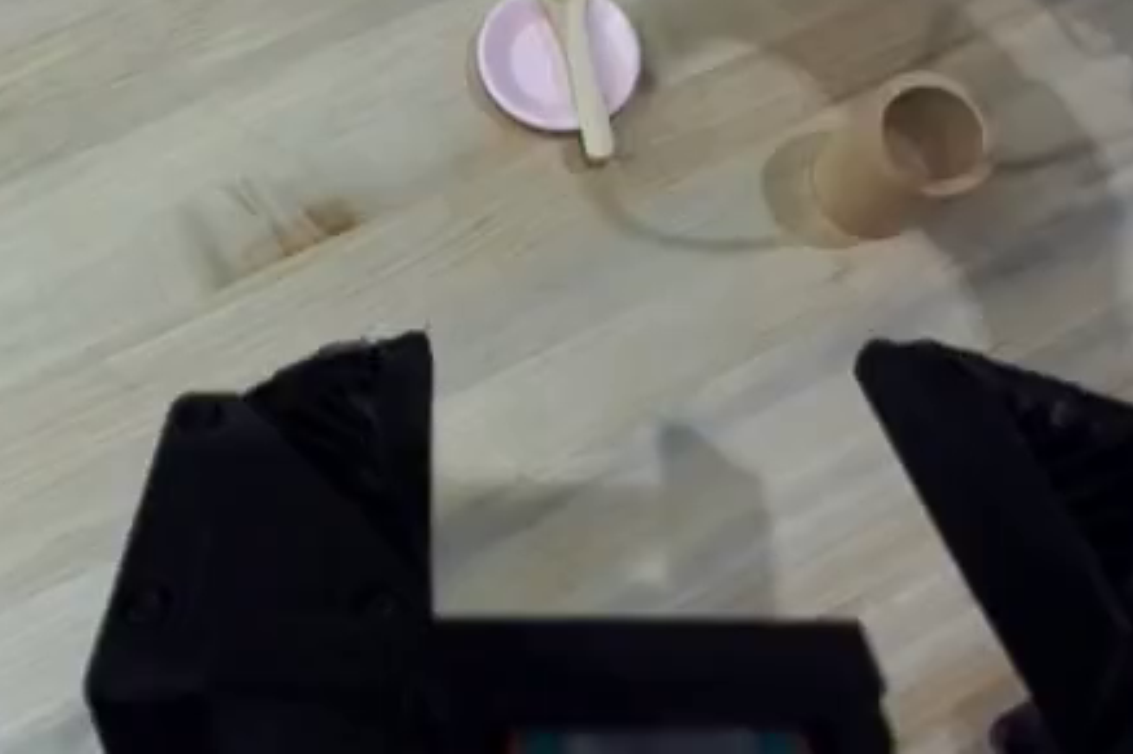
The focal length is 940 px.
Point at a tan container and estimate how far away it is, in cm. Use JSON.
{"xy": [942, 167], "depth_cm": 43.0}
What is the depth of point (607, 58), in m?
0.465
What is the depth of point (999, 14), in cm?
48.4
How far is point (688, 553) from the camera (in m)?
0.415
